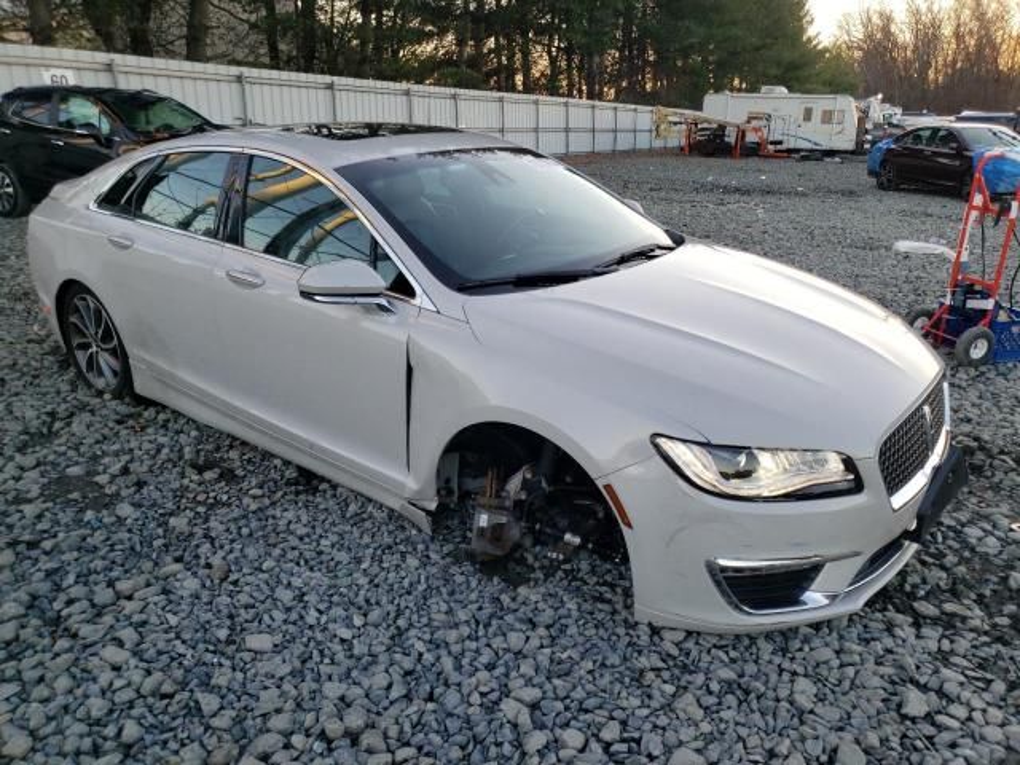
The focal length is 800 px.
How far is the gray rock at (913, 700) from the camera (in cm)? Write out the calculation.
Edges: (914, 687), (914, 718)
Real size ≈ 9.3 cm
Size in the image = 718 - 687 = 31 px
Depth = focal length · real size / size in the image = 800 · 9.3 / 31 = 240.0 cm
